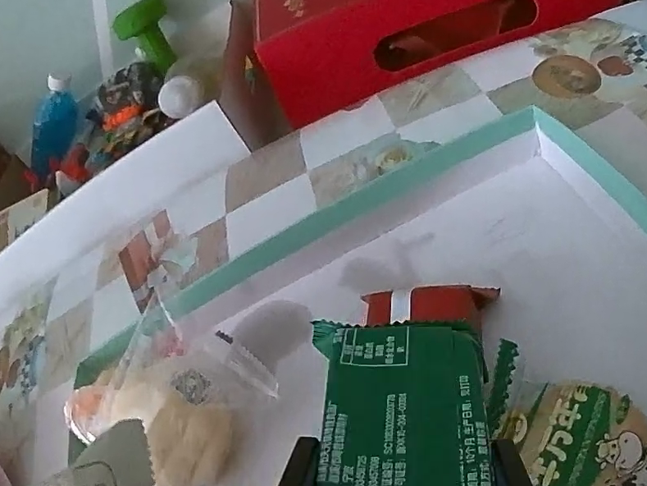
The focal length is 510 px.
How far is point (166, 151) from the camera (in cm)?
35.9
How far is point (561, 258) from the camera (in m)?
0.21
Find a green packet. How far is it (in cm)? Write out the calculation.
Pixel: (406, 433)
Edges: (320, 453), (489, 453)
Apparent span = 489 - 320 = 169 px
Physical span: about 3.9 cm
Depth = focal length * physical span / apparent span = 510 * 3.9 / 169 = 11.8 cm
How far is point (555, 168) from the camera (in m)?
0.24
